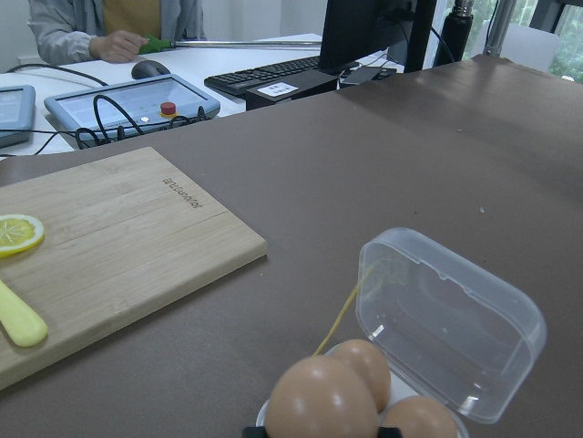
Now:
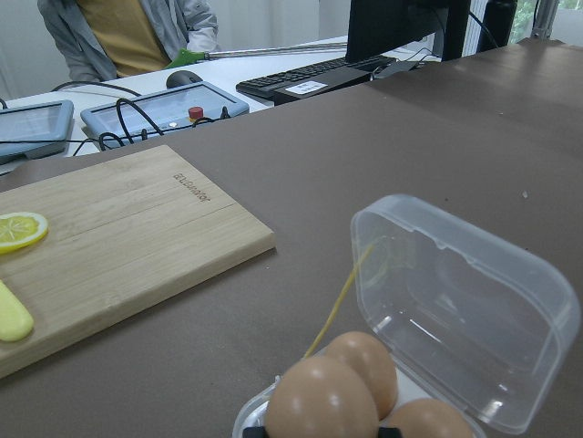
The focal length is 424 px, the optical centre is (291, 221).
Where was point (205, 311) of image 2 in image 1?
[207, 316]
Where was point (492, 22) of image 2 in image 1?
[449, 37]
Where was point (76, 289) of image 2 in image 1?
[83, 295]
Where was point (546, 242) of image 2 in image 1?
[500, 254]
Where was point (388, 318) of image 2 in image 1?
[381, 326]
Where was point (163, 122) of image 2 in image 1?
[134, 116]
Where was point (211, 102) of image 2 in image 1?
[182, 97]
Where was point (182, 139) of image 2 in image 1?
[164, 140]
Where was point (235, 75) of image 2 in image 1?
[202, 68]
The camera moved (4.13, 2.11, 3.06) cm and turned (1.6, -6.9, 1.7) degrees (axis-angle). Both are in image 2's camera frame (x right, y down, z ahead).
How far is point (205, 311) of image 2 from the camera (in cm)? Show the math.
Match in image 1: (207, 316)
Lens distortion: small
Corrected for the turn = (207, 316) rotated by (-1.6, 6.9, -1.7) degrees = (262, 329)
Shift in x = 262 - 205 = 57 px
Pixels from centre = 262 - 291 = -29 px
Depth = (focal length * move right - pixels from centre * move ahead) / shift = (424 * 4.13 - (-29) * 3.06) / 57 = (1751.12 - (-88.74)) / 57 = 1839.86 / 57 = 32.3 cm
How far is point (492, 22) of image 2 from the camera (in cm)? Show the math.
Match in image 1: (449, 37)
Lens distortion: small
Corrected for the turn = (449, 37) rotated by (-1.6, 6.9, -1.7) degrees = (502, 36)
Shift in y = 36 - 22 = 14 px
Pixels from centre = 36 - 221 = -185 px
Depth = (focal length * move down - pixels from centre * move ahead) / shift = (424 * 2.11 - (-185) * 3.06) / 14 = (894.64 - (-566.1)) / 14 = 1460.74 / 14 = 104.3 cm
